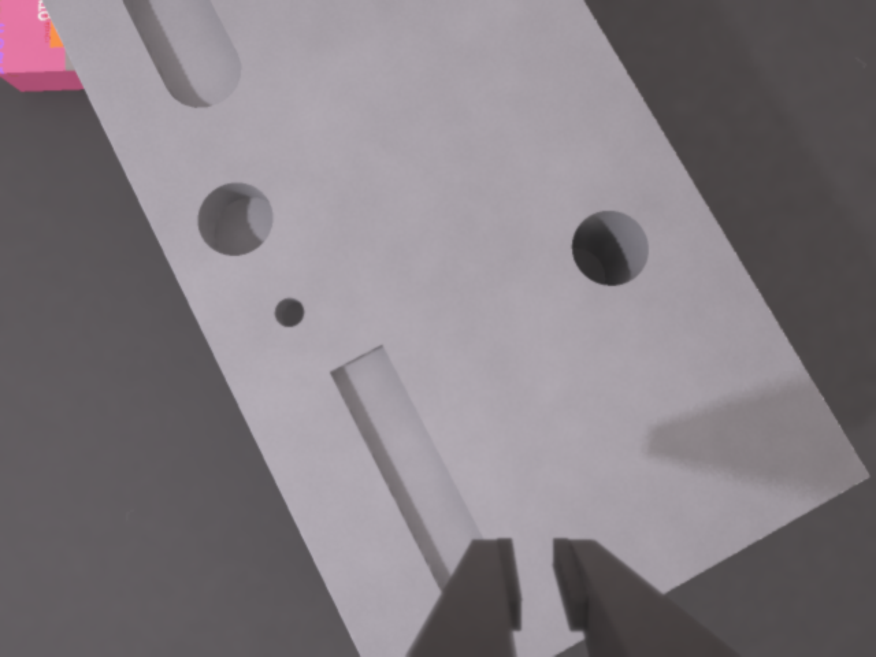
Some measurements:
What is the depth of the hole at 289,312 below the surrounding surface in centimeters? 0.7cm
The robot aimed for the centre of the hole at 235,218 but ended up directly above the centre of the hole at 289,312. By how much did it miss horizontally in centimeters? 2.5cm
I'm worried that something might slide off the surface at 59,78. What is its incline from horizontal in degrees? 90 deg
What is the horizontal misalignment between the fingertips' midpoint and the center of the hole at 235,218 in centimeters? 8.7cm
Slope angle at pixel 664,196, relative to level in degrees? 0 deg
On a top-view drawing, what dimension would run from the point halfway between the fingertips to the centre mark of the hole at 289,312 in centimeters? 6.3cm
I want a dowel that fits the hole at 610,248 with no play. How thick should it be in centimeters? 1.8cm
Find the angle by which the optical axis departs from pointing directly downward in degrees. 6 deg
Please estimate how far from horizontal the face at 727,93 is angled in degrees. 0 deg
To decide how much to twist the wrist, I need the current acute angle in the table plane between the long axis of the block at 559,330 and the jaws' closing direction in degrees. 63 deg
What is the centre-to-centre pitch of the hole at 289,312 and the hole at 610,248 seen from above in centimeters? 7.4cm
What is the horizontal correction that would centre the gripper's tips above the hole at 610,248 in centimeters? 6.1cm
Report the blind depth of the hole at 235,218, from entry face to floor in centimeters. 1.0cm
